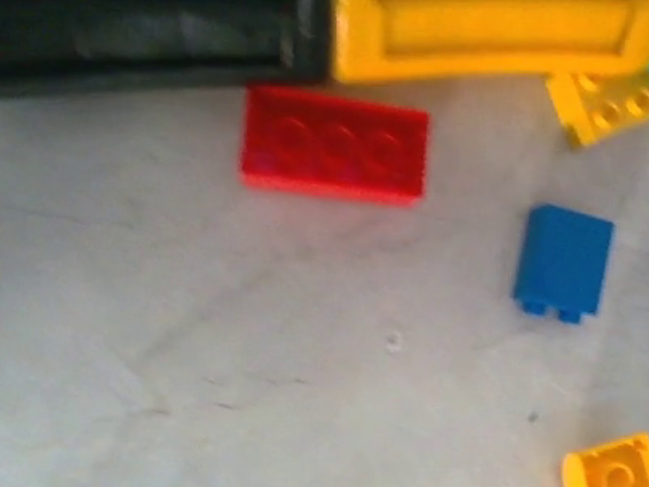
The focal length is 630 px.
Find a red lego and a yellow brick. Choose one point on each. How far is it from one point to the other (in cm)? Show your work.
Red lego: at (321, 144), depth ≈ 21.7 cm
Yellow brick: at (595, 109), depth ≈ 24.4 cm
Gap in the image plane ≈ 10.4 cm
Depth gap = 24.4 − 21.7 = 2.7 cm
Total distance = √(gap in the image plane² + depth gap²) = √(10.4² + 2.7²) = 10.7 cm
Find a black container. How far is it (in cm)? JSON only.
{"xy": [12, 21], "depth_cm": 17.5}
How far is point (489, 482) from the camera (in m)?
0.25
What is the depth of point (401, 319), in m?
0.25
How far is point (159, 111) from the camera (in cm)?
22.5
